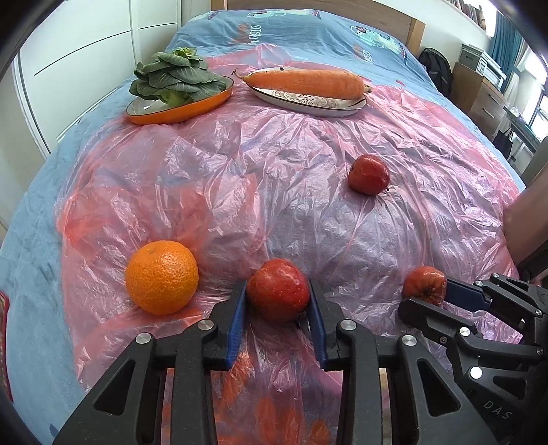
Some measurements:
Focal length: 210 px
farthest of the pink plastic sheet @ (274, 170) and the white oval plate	white oval plate
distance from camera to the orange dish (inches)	7.8
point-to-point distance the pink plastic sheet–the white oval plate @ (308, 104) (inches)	5.5
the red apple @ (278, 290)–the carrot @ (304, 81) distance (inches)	10.8
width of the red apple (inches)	1.2
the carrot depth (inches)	9.2
